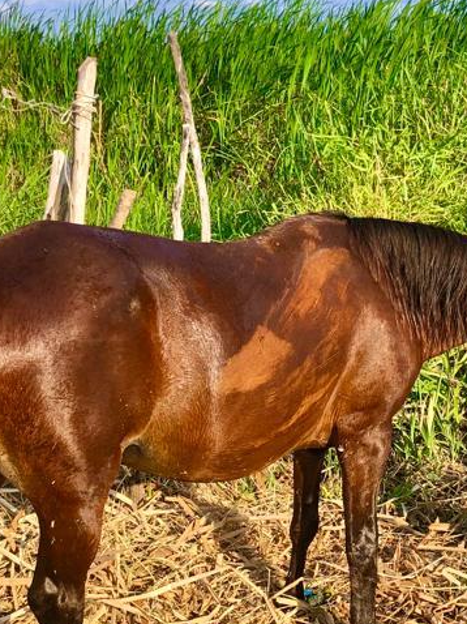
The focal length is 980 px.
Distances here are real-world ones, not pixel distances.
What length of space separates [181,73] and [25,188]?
5.88 feet

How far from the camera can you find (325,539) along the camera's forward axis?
15.4 feet

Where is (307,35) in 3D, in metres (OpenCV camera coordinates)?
(0.65, -2.39, 8.84)

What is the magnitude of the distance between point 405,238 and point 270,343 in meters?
0.81

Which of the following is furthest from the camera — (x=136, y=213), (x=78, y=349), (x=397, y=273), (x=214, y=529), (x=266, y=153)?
(x=266, y=153)

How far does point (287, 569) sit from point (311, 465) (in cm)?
63

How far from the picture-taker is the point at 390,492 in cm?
507

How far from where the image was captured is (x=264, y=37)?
905 centimetres

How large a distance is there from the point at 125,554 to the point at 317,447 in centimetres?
112

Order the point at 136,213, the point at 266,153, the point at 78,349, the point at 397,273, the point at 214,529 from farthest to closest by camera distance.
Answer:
the point at 266,153 → the point at 136,213 → the point at 214,529 → the point at 397,273 → the point at 78,349

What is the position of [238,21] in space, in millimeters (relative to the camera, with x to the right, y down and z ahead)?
(43, -2727, 9580)

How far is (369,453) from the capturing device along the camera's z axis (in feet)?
12.2

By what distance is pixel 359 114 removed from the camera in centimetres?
714

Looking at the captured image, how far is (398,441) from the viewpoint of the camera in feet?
17.4

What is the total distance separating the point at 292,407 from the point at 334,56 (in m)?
5.61

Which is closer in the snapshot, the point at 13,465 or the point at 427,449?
the point at 13,465

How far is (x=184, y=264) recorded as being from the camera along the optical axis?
10.5 ft

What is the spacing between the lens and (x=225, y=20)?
32.0 feet

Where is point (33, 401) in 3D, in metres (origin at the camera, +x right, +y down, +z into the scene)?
(-0.59, 0.26, 2.84)

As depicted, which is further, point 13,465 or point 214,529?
point 214,529

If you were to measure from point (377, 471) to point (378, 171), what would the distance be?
2.47m

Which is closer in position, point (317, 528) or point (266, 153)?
point (317, 528)

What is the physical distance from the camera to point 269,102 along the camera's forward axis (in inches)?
331
